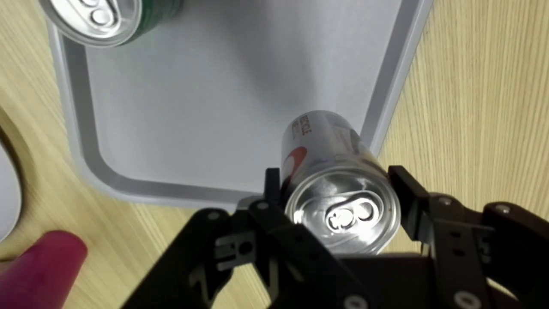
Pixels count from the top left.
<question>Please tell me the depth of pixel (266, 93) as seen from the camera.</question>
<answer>30.2cm</answer>
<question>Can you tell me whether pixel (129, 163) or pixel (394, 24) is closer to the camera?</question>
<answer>Pixel (394, 24)</answer>
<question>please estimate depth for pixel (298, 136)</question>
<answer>18.5cm</answer>
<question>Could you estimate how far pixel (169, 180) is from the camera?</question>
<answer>34.7cm</answer>
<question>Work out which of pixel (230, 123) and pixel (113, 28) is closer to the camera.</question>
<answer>Pixel (113, 28)</answer>
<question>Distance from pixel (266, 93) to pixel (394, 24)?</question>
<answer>12.9cm</answer>
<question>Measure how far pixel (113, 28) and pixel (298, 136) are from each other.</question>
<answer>11.9cm</answer>
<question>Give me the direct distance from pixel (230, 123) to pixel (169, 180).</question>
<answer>9.9cm</answer>
